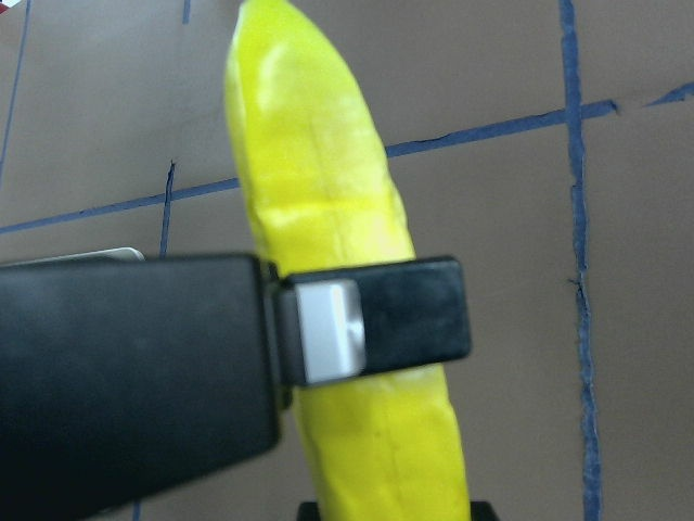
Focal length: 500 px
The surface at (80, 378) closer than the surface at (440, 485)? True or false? true
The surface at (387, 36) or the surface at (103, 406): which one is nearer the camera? surface at (103, 406)
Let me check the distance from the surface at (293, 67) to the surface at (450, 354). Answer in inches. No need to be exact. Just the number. 3
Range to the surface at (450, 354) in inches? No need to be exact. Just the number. 3
